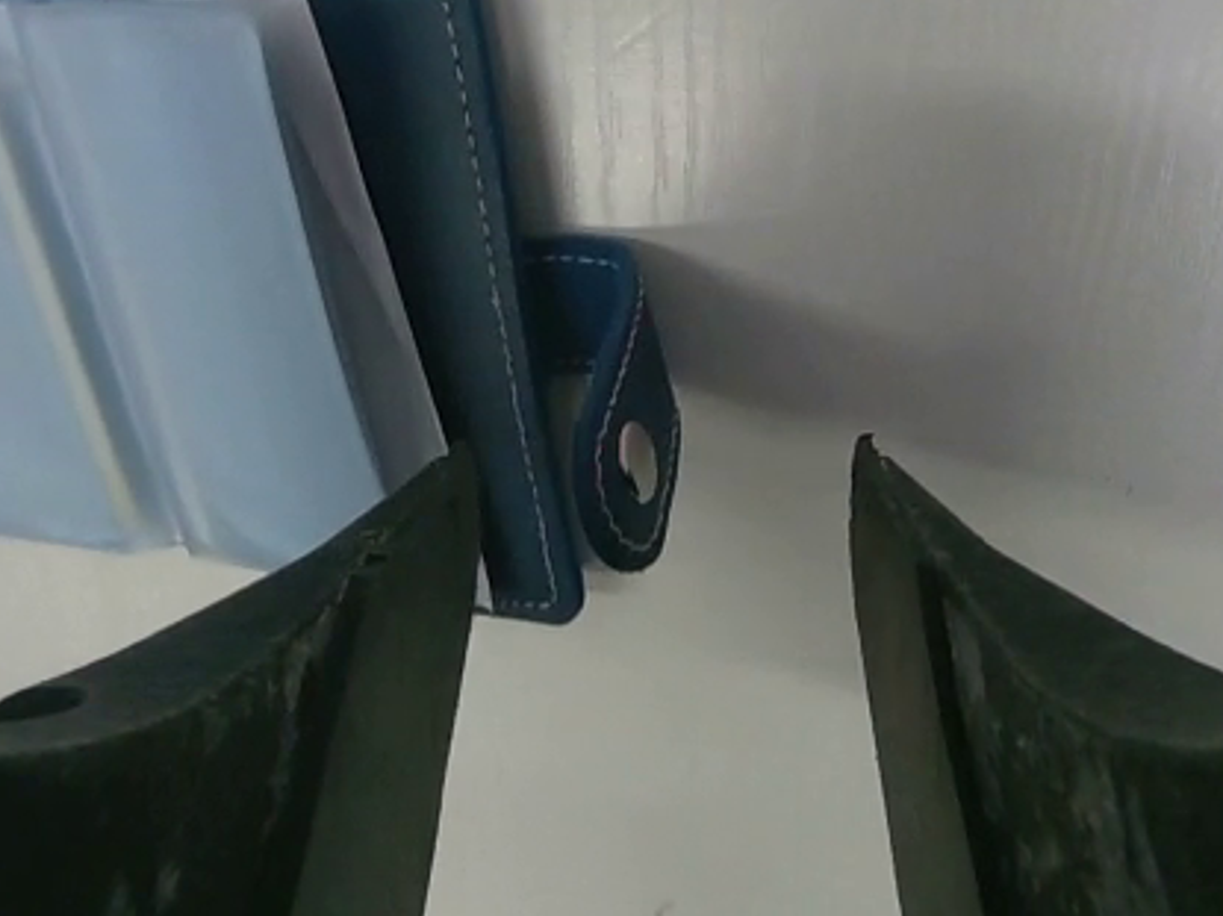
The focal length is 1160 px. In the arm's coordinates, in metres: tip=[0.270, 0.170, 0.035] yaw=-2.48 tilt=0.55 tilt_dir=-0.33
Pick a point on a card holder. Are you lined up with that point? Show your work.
Card holder: at (508, 310)
Going straight down, the gripper lands at: (662, 486)
Error right in the picture ≈ -0.026 m
Error up in the picture ≈ 0.017 m
Picture right, in the arm's axes = (cos(yaw), sin(yaw)) = (cos(-2.48), sin(-2.48)) = (-0.789, -0.614)
Picture up, in the arm's axes = (-sin(yaw), cos(yaw)) = (0.614, -0.789)
Move = error right · picture right + error up · picture up = -0.026 · (-0.789, -0.614) + 0.017 · (0.614, -0.789) = (0.031, 0.003) m
New position = tip + move = (0.270, 0.170) + (0.031, 0.003) = (0.301, 0.173) m
Distance to move = √(0.031² + 0.003²) = 0.031 m
Lined up (within 0.02 m)? 0.031 ≥ 0.02, so no
